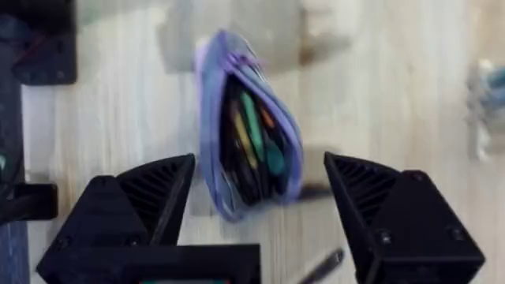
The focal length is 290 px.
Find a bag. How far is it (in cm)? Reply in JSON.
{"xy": [229, 71], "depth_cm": 28.9}
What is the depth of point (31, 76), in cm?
36.0
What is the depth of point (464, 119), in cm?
38.3
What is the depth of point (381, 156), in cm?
38.2
